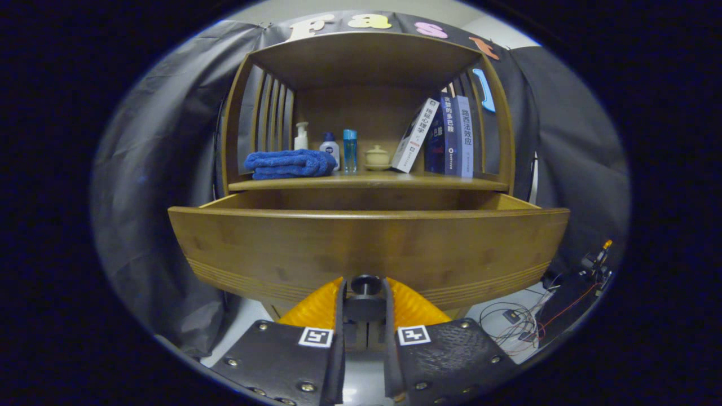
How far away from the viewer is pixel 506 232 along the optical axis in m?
0.141

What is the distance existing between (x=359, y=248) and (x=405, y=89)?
0.679 m

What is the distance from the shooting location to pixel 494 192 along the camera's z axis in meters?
0.291

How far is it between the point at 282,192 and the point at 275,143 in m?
0.210

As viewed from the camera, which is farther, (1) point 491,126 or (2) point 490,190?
(1) point 491,126

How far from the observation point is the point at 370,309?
0.366ft

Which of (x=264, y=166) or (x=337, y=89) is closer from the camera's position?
(x=264, y=166)

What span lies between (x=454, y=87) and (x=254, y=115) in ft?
1.865

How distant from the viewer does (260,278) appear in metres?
0.159

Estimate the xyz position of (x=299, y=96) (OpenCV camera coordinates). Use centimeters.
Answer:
(-24.7, -49.9, 54.1)

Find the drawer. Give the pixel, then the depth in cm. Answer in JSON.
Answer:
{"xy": [366, 242], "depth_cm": 14.4}

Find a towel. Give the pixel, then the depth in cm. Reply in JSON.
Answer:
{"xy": [289, 163], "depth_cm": 32.2}

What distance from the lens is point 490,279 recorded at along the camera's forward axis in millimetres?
155

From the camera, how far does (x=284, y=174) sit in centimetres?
33.5

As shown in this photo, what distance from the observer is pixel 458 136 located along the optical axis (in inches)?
15.38

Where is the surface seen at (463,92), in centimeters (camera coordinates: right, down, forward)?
(27.5, -37.6, 35.1)

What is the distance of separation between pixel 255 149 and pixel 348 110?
14.51 inches

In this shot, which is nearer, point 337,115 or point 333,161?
point 333,161

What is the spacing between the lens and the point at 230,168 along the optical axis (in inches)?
11.03
